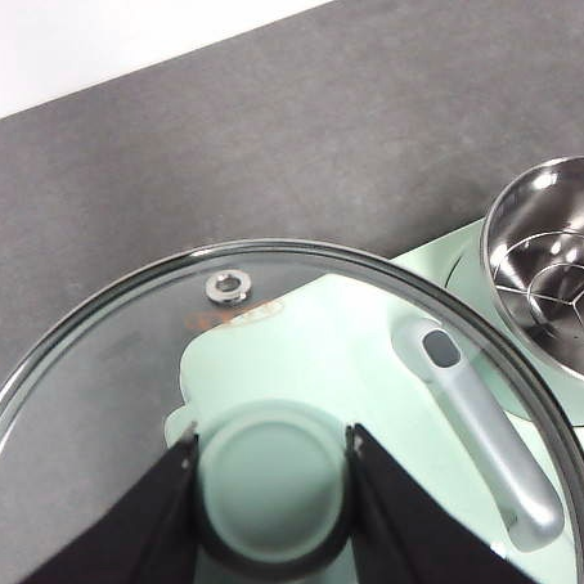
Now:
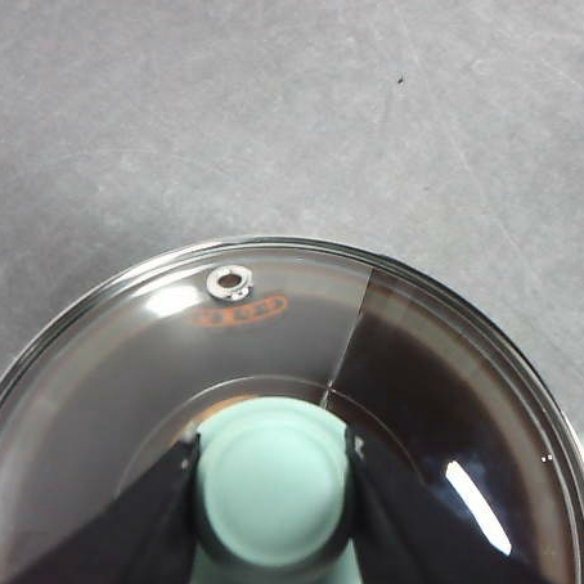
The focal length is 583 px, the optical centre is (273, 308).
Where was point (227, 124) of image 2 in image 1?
[554, 106]
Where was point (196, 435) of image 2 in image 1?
on the gripper
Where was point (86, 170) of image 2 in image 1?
[458, 106]
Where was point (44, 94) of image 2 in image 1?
[441, 51]
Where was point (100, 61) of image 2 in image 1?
[481, 40]
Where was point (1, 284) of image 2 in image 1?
[395, 156]
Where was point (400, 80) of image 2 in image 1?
out of view
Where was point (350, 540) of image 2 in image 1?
on the gripper
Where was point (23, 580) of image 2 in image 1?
on the gripper
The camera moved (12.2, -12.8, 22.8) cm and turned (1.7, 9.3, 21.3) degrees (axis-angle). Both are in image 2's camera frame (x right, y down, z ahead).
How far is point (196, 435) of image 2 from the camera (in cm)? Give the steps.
Match in image 1: it moves with the camera, so can't triangulate
Depth by eye: about 11.6 cm
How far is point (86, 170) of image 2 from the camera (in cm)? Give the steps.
Match in image 1: (458, 106)
Lens distortion: small
Corrected for the turn = (458, 106) rotated by (-1.7, -9.3, -21.3) degrees = (280, 96)
Disparity in x = 280 - 86 = 194 px
Pixels from centre = 280 - 273 = 7 px
Depth = (focal length * move right - pixels from centre * move ahead) / disparity = (583 * 12.2 - 7 * 22.8) / 194 = (7112.6 - 159.6) / 194 = 6953 / 194 = 35.8 cm
